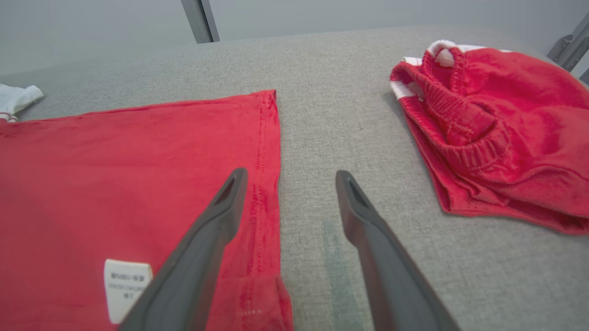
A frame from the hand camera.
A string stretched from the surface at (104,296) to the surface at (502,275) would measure 21.9 cm.
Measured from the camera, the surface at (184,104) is 21.0 cm away.
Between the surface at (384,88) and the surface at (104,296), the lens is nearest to the surface at (104,296).
